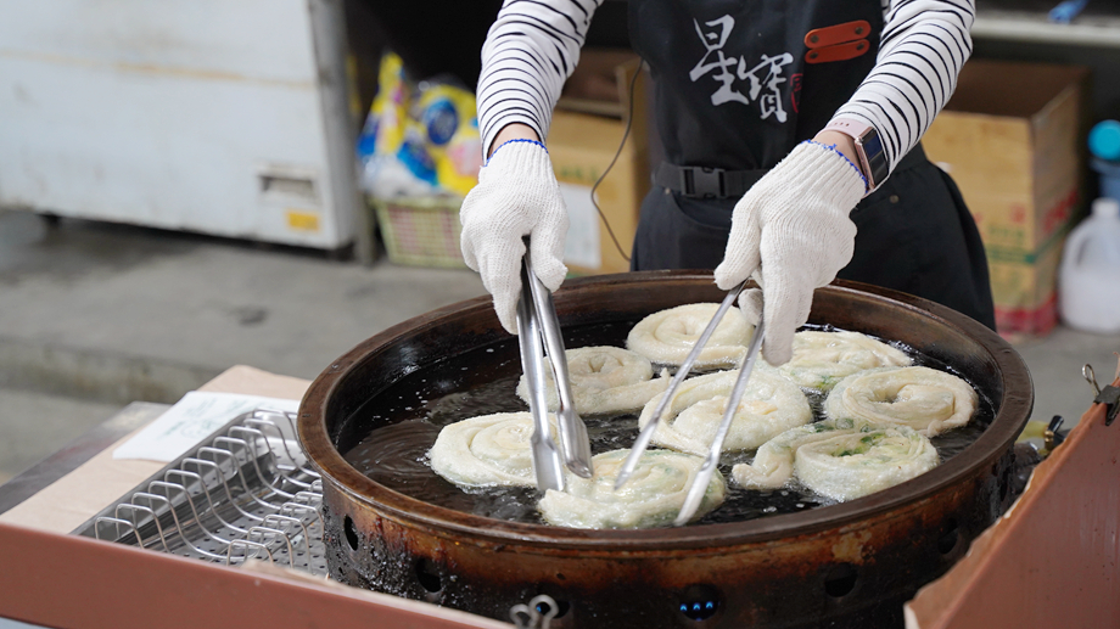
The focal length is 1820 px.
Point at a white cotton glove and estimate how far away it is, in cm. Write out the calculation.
Pixel: (791, 240)
Edge pixels: (766, 359), (826, 147)
Span in the image = sqrt((826 - 766)^2 + (359 - 147)^2) = 220 px
Physical span ≈ 21.4 cm
Depth = focal length * physical span / span in the image = 1820 * 21.4 / 220 = 177.0 cm
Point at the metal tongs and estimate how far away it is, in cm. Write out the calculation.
Pixel: (721, 427)
Edge pixels: (676, 524), (742, 285)
Span in the image = sqrt((742 - 676)^2 + (524 - 285)^2) = 248 px
Physical span ≈ 22.8 cm
Depth = focal length * physical span / span in the image = 1820 * 22.8 / 248 = 167.3 cm
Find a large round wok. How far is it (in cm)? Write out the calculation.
Pixel: (683, 572)
Edge pixels: (313, 461), (997, 516)
Span in the image = sqrt((997 - 313)^2 + (516 - 461)^2) = 686 px
Physical span ≈ 61.7 cm
Depth = focal length * physical span / span in the image = 1820 * 61.7 / 686 = 163.7 cm
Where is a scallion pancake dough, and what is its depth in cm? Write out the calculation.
Pixel: (841, 459)
Edge pixels: (731, 472), (935, 451)
Span in the image = sqrt((935 - 731)^2 + (472 - 451)^2) = 205 px
Physical span ≈ 19.9 cm
Depth = focal length * physical span / span in the image = 1820 * 19.9 / 205 = 176.7 cm
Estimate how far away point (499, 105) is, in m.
2.042
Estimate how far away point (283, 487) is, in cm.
212.5
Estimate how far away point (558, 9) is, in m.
2.145
